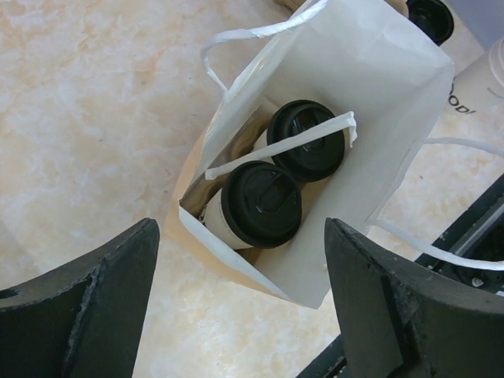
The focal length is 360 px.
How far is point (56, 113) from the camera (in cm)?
46.5
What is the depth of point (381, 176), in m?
0.266
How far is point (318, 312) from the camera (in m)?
0.479
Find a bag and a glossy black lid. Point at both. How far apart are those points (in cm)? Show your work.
Bag: pixel (347, 58), depth ≈ 32.0 cm
Glossy black lid: pixel (262, 202), depth ≈ 34.0 cm
Difference in the image plane ≈ 15.1 cm
Depth difference = 34.0 - 32.0 = 2.0 cm
Distance = √(difference in the image plane² + depth difference²) = √(15.1² + 2.0²) = 15.2 cm
